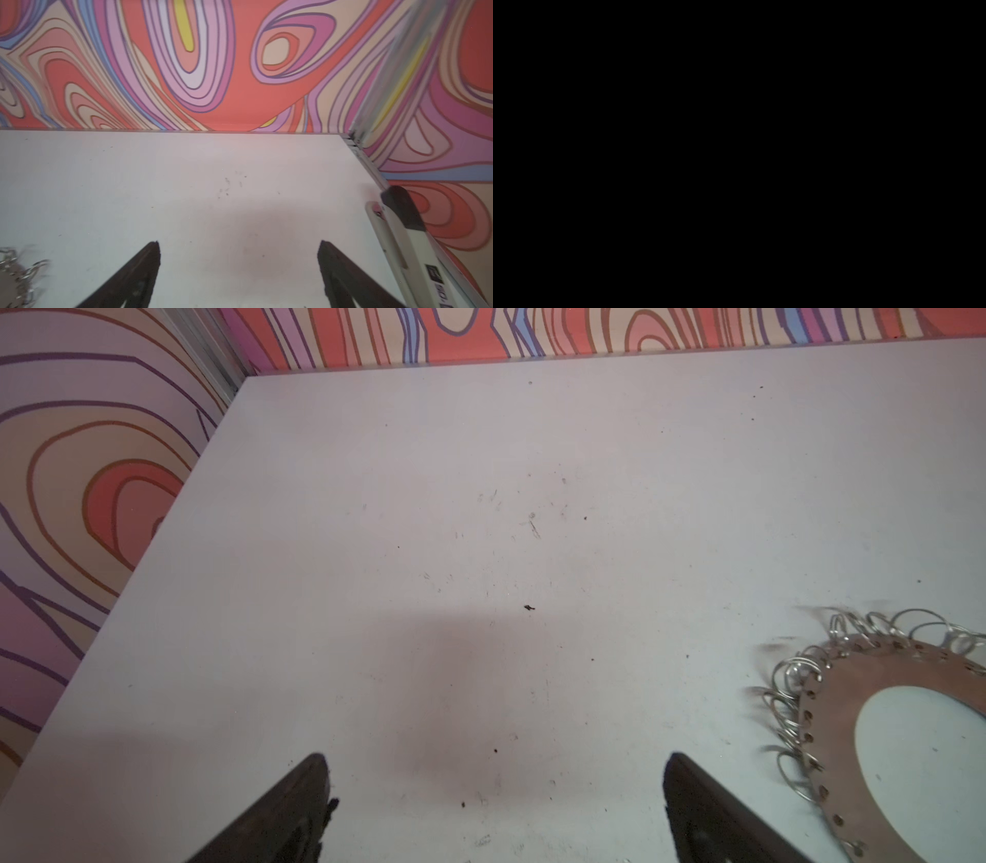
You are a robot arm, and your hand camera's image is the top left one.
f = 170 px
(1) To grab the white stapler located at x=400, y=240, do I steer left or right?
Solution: right
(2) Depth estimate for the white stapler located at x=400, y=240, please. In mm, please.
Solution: 232 mm
